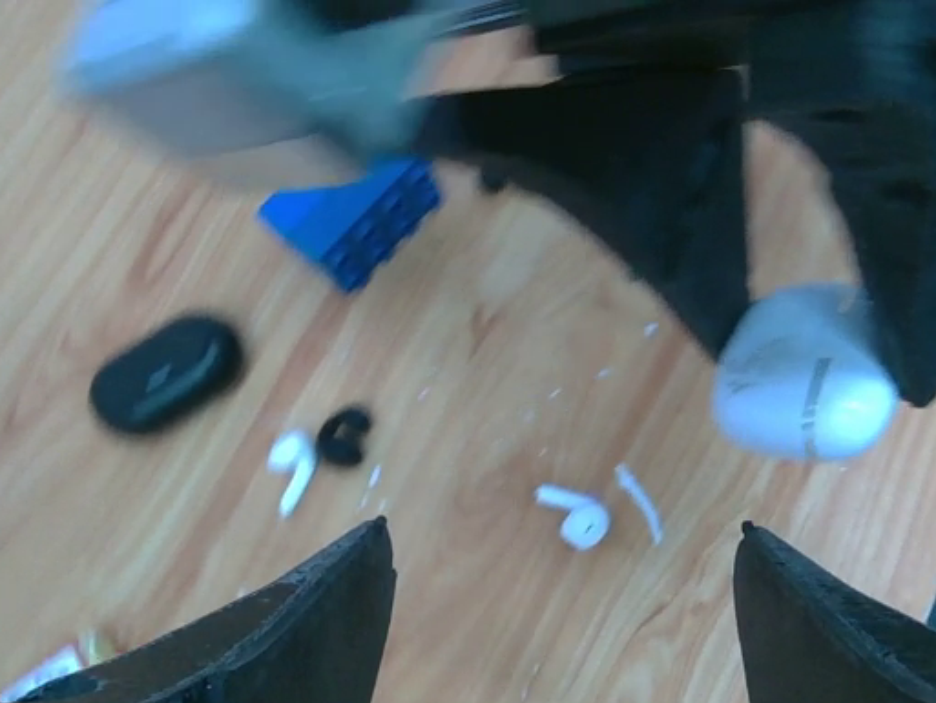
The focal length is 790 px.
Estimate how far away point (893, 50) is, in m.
0.102
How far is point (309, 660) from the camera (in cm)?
9.8
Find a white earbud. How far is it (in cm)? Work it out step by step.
Position in the image: (586, 524)
Edges: (557, 486), (598, 543)
Span in the image = sqrt((598 - 557)^2 + (543 - 486)^2) = 70 px
True span: about 2.7 cm
Distance from the camera = focal length * true span / span in the image = 790 * 2.7 / 70 = 30.5 cm
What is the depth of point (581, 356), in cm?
32.2
